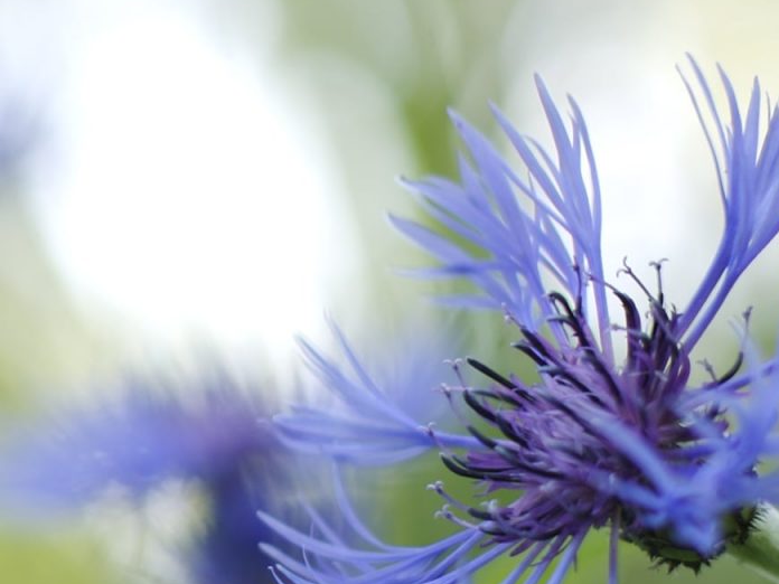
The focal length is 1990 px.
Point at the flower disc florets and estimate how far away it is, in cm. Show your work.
Position in the image: (588, 431)
Endpoints: (465, 509), (740, 359)
Apparent size = sqrt((740 - 465)^2 + (509 - 359)^2) = 313 px
Real size: about 2.4 cm
Depth = focal length * real size / apparent size = 1990 * 2.4 / 313 = 15.3 cm
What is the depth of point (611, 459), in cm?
14.8
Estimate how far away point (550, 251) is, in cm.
16.3
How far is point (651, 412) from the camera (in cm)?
14.8
